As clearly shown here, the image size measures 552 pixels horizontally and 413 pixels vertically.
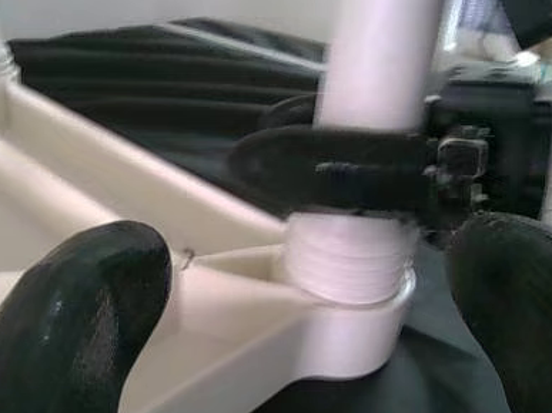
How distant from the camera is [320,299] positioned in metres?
0.242

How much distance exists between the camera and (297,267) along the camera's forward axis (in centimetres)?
24.3

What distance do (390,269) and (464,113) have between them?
73mm

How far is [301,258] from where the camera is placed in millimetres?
241

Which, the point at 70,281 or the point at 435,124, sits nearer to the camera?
the point at 70,281

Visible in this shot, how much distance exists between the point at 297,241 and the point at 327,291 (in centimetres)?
2.4

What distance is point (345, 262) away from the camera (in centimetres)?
23.1

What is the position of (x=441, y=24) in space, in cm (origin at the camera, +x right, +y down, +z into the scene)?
(5.6, -6.1, 19.9)

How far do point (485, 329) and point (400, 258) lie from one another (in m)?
0.150

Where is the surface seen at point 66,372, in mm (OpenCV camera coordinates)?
(-23, 18, 63)

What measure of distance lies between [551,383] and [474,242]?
0.026 m

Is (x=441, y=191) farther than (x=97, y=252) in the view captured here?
Yes

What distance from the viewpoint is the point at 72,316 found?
0.220ft

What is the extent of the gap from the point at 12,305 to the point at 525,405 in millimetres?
67

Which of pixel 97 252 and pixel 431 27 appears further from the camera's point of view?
pixel 431 27

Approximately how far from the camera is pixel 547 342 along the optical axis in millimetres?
73

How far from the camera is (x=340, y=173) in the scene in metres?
0.197

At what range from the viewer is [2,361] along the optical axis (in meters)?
0.060

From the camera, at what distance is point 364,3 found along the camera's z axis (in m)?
0.195

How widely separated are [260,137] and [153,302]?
12.5cm

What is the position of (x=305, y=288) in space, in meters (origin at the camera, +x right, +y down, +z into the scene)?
(0.013, 0.034, 0.244)
